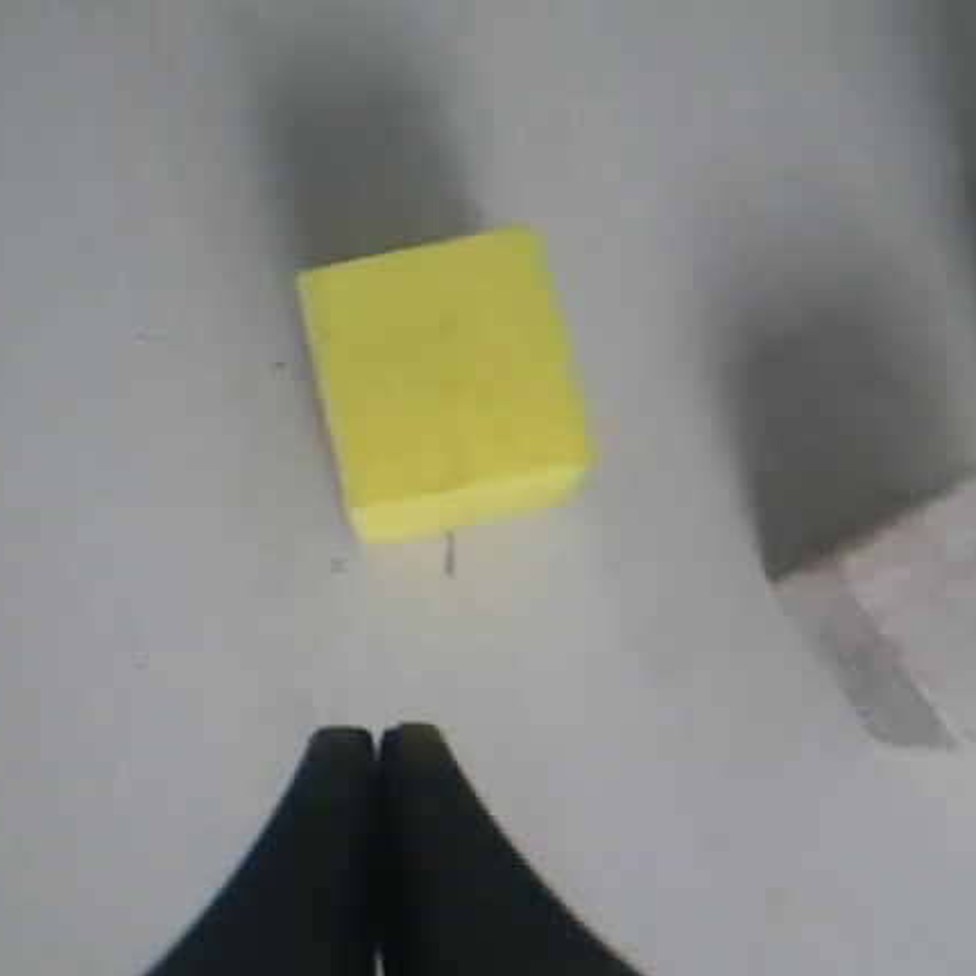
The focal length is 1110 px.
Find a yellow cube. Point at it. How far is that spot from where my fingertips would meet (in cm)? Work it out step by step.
Where the fingertips would meet: at (378, 813), depth: about 12.0 cm
Yellow cube: at (444, 383), depth: about 26.7 cm
Ahead = object depth - fingertip depth = 26.7 - 12.0 = 14.7 cm
Right of the fingertips: about 1.8 cm
Down from the fingertips: about -6.2 cm
Distance = sqrt(ahead^2 + right^2 + down^2) = sqrt(14.7^2 + 1.8^2 + (-6.2)^2) = 16.1 cm
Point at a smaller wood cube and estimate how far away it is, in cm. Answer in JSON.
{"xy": [956, 598], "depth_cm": 26.2}
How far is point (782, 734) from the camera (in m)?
0.306
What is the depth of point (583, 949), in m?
0.076
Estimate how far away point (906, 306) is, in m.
0.328
